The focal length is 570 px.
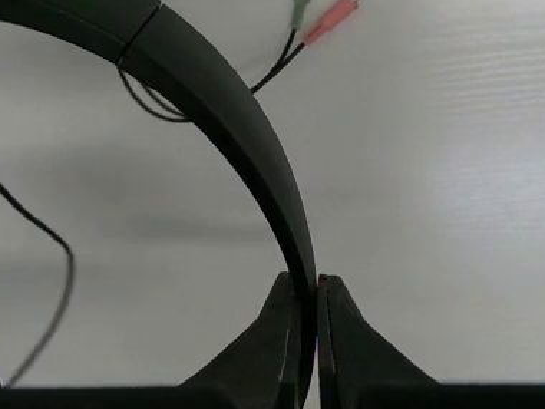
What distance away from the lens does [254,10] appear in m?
0.298

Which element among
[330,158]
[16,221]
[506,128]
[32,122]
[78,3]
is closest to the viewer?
[78,3]

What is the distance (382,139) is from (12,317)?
0.297 m

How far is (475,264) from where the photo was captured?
0.334 metres

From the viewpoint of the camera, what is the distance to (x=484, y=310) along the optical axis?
1.138 ft

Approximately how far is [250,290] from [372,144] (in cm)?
12.8

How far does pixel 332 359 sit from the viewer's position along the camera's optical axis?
3.46 inches

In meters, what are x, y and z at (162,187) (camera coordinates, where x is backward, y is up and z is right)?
(-0.354, 0.011, -0.067)

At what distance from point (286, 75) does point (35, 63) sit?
14.7 centimetres

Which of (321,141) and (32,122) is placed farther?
(32,122)

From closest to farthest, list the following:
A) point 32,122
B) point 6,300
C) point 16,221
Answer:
1. point 32,122
2. point 16,221
3. point 6,300

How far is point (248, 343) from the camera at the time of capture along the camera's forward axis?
0.096 meters

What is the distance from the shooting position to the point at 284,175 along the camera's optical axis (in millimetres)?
118

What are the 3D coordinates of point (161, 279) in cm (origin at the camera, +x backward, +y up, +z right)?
(-38.4, -5.0, -7.3)

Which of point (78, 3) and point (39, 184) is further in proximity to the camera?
point (39, 184)

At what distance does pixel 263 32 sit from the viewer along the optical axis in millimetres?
302

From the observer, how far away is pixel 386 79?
299 mm

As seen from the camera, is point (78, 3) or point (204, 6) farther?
point (204, 6)

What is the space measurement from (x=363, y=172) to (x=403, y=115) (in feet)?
0.134

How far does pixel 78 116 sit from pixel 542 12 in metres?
0.265

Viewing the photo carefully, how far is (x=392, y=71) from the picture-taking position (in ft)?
0.973

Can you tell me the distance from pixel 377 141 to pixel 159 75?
0.233m

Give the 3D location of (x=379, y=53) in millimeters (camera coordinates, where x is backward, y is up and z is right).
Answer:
(-294, 80, 57)
